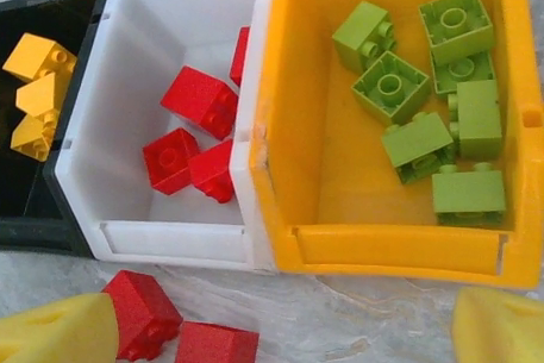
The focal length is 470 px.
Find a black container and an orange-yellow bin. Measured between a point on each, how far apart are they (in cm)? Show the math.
Black container: pixel (0, 196), depth ≈ 34.2 cm
Orange-yellow bin: pixel (339, 211), depth ≈ 26.6 cm
Gap in the image plane ≈ 24.1 cm
Depth gap = 34.2 - 26.6 = 7.6 cm
Distance = sqrt(gap in the image plane^2 + depth gap^2) = sqrt(24.1^2 + 7.6^2) = 25.3 cm
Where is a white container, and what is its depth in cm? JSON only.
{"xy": [175, 14], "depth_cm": 32.0}
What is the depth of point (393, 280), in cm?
24.5
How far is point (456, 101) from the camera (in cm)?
23.6
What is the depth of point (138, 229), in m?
0.262
